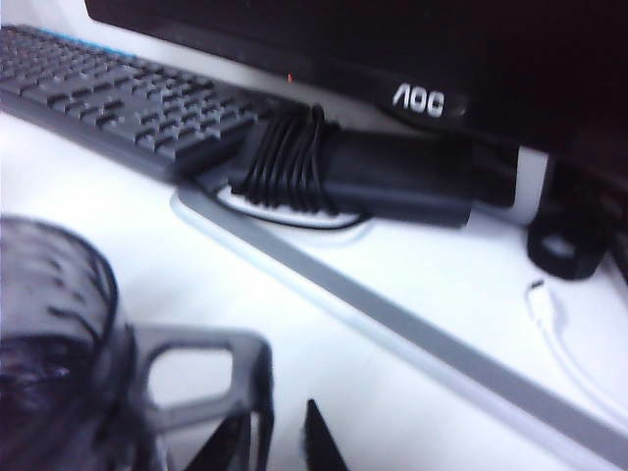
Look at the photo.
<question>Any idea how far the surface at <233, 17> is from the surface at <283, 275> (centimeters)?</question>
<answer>13.8</answer>
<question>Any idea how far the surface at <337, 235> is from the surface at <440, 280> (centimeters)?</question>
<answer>6.4</answer>
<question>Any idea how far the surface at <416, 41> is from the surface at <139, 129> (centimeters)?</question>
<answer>20.3</answer>
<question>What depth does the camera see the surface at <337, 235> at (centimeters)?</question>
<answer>26.2</answer>
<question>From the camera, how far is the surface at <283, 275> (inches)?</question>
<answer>9.1</answer>
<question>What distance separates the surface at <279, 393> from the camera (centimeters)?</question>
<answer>18.0</answer>
